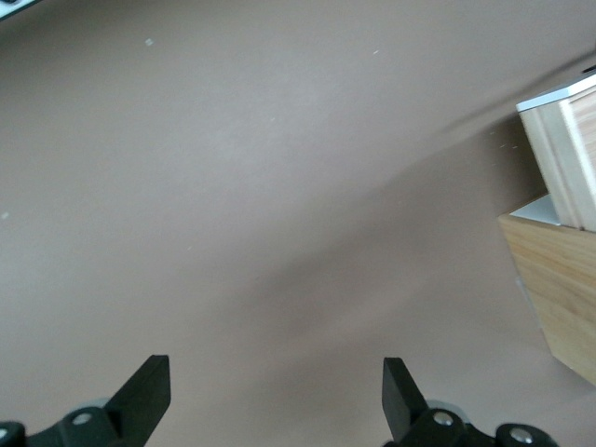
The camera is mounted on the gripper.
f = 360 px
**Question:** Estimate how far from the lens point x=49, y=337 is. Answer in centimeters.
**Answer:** 54.2 cm, roughly.

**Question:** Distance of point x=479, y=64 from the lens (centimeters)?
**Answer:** I'd say 49.4 cm.

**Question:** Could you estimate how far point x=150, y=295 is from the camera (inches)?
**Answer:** Maybe 21.1 in.

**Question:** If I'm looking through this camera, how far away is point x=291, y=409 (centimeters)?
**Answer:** It's 58.2 cm away.

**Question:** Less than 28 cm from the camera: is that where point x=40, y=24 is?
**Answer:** nope

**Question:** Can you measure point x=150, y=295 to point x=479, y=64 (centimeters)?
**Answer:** Estimated: 57.4 cm.

